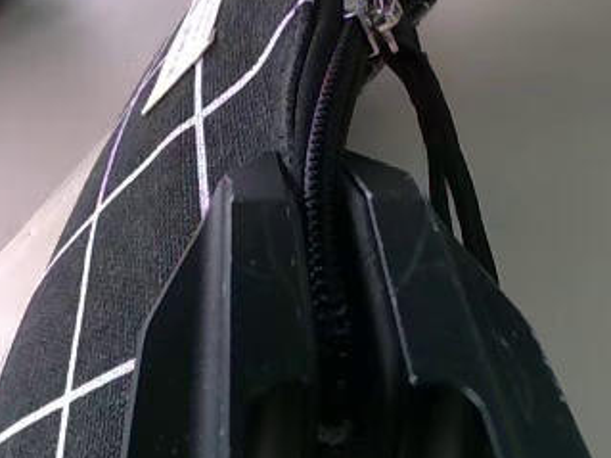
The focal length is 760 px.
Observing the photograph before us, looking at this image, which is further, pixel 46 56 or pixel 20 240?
pixel 46 56

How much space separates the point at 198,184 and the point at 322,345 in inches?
2.19

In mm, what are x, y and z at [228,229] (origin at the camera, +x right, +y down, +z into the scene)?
(-7, 0, 73)

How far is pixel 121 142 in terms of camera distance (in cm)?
16.0

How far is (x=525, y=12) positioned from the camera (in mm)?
246

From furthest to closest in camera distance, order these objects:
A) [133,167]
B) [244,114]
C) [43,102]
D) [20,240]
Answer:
[43,102] > [20,240] > [133,167] > [244,114]

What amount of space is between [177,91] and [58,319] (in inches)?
1.94

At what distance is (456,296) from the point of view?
0.069 m

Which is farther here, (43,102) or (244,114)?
(43,102)

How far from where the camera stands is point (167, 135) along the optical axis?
141mm

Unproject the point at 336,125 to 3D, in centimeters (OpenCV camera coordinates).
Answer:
(0.4, -1.3, 9.5)

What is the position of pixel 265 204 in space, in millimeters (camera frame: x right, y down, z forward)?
(-4, -3, 76)

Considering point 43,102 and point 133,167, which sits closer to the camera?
point 133,167

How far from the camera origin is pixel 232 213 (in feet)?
0.243

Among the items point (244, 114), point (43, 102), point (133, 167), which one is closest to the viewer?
point (244, 114)

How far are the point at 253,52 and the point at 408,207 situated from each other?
6.1cm

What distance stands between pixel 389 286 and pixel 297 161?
0.027 metres

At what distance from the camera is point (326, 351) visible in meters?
0.074

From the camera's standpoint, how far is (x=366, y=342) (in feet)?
0.231

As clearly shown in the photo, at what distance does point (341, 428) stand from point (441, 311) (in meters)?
0.016

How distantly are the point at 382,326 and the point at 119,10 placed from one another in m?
0.314

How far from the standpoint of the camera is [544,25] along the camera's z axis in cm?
23.8

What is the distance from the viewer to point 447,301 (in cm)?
6.9
